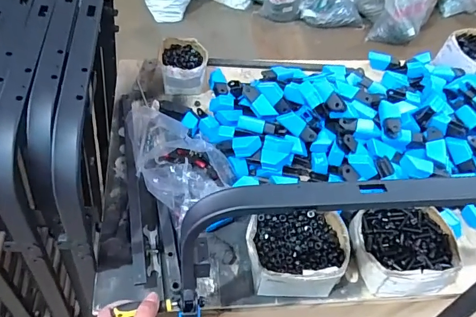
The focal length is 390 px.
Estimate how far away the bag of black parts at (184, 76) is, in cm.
91.7
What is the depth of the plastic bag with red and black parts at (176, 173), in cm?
75.7
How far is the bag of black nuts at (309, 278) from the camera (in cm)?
65.0
